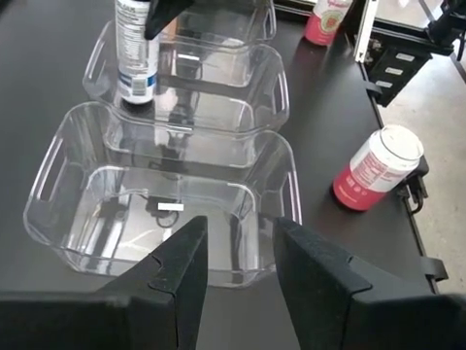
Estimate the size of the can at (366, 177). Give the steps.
Physical size ≈ 12.5 cm
Opposite edges: (342, 202), (411, 133)
Apparent size = √((411 − 342)² + (202 − 133)²) = 98 px
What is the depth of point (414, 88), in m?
2.229
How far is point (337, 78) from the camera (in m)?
0.629
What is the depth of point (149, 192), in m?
0.410
